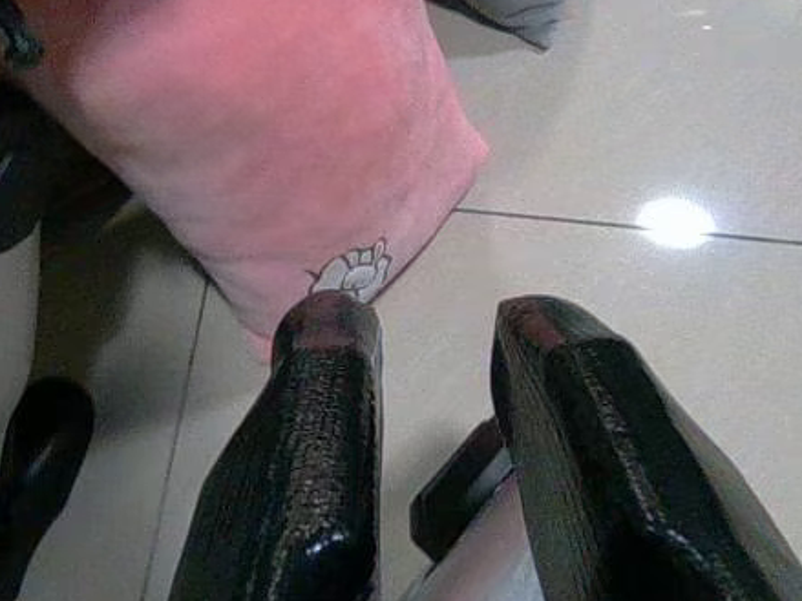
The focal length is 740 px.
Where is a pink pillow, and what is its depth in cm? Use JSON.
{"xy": [251, 66], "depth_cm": 38.9}
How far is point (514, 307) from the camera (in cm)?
9.3
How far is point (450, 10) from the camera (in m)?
0.689
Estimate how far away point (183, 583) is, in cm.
5.9
